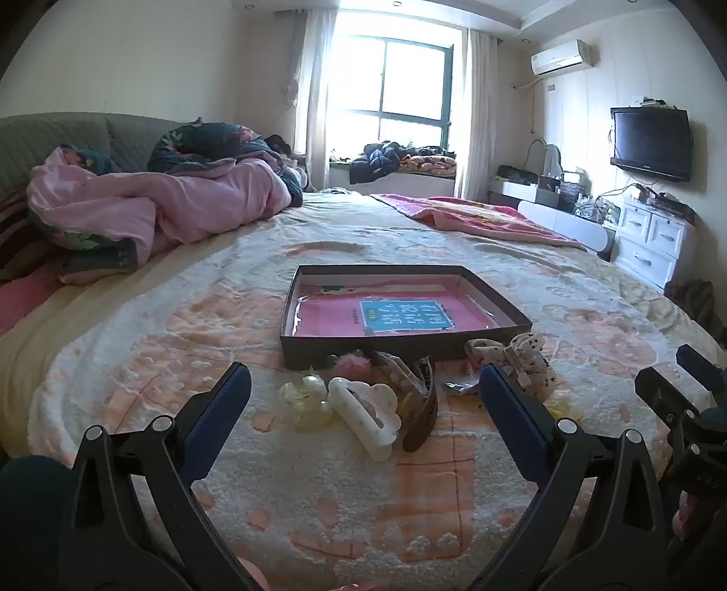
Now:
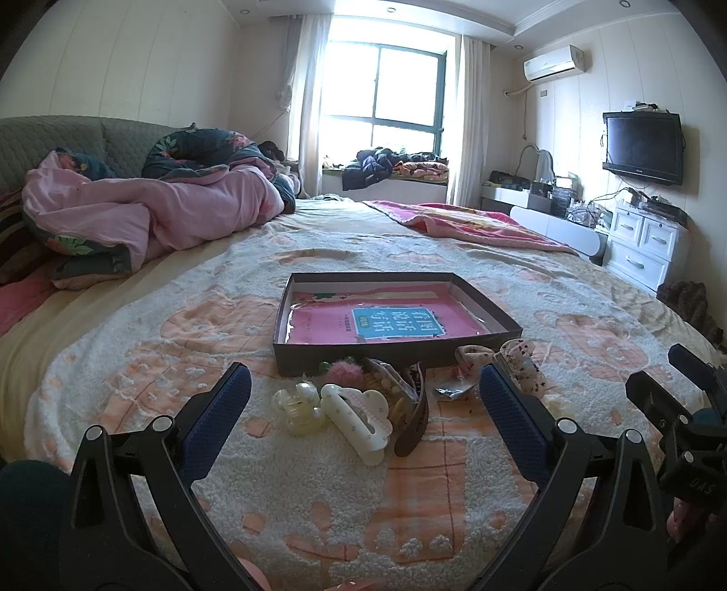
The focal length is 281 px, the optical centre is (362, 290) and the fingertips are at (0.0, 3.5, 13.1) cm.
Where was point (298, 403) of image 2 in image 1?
[305, 397]
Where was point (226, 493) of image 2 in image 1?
[231, 489]
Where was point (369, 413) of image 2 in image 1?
[378, 408]
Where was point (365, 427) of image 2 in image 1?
[373, 421]
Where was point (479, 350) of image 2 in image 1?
[488, 344]
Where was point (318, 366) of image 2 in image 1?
[326, 359]
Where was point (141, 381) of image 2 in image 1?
[146, 375]
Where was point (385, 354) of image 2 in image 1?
[393, 347]
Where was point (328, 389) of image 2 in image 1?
[336, 382]
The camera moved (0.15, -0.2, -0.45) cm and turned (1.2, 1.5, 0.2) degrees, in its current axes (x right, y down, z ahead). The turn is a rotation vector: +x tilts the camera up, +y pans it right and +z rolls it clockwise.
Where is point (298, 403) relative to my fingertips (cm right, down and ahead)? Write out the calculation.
Same point in image 1: (305, 397)
Lens distortion: small
Corrected for the turn = (305, 397) rotated by (-1.2, -1.5, -0.2) degrees = (297, 405)
Disparity in y = 405 - 403 = 2 px, too small to triangulate
Depth by eye ≈ 20.3 cm
Right of the camera ≈ -5.0 cm
Down from the camera ≈ 8.9 cm
Offset = (right, down, depth) - fingertips = (-5.0, 8.9, 20.3) - (0.0, 3.5, 13.1) = (-5.0, 5.4, 7.2) cm
Between the fingers? no
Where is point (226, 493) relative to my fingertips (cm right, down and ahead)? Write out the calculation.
Same point in image 1: (231, 489)
Lens distortion: too large to triangulate
Depth by eye ≈ 14.3 cm
Right of the camera ≈ -9.7 cm
Down from the camera ≈ 14.6 cm
Offset = (right, down, depth) - fingertips = (-9.7, 14.6, 14.3) - (0.0, 3.5, 13.1) = (-9.7, 11.1, 1.2) cm
Between the fingers? no
